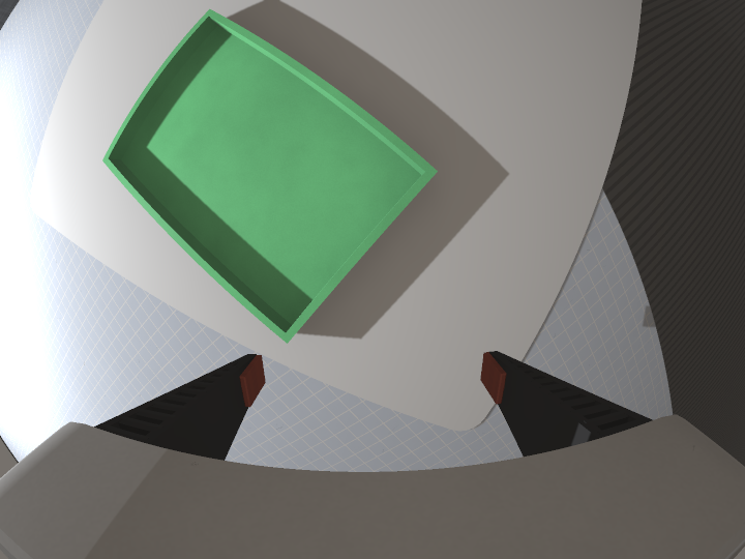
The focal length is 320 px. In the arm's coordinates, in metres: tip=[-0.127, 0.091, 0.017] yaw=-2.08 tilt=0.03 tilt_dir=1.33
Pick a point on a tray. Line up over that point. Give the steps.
Tray: pixel (262, 170)
Spot straight below the gripper: (375, 310)
Gap right in the image ~ -0.067 m
Gap up in the image ~ 0.087 m
Image right, in the arm's axes = (cos(yaw), sin(yaw)) = (cos(-2.08), sin(-2.08)) = (-0.487, -0.873)
Image up, in the arm's axes = (-sin(yaw), cos(yaw)) = (0.873, -0.487)
Move = gap right * image right + gap up * image up = -0.067 * (-0.487, -0.873) + 0.087 * (0.873, -0.487) = (0.109, 0.016) m
Goal = tip + move = (-0.127, 0.091) + (0.109, 0.016) = (-0.018, 0.107) m
Distance to move = sqrt(0.109**2 + 0.016**2) = 0.110 m
Lined up before the move (within 0.02 m)? 0.110 >= 0.02, so no
